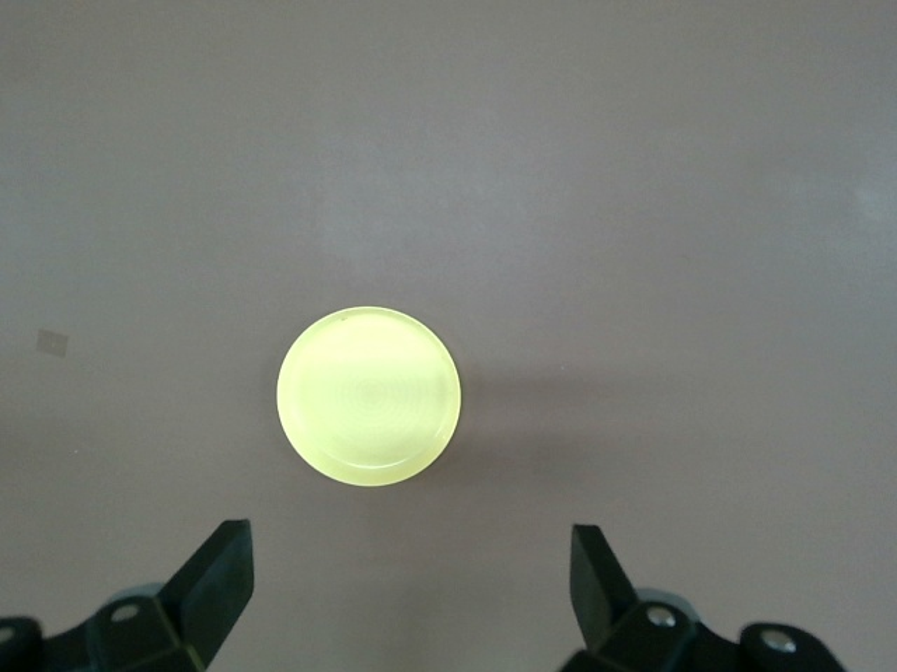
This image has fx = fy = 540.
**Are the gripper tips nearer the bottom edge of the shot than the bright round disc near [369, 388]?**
yes

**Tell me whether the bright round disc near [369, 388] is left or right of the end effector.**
left

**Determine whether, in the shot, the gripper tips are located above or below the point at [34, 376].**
below

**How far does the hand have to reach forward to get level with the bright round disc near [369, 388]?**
16 in

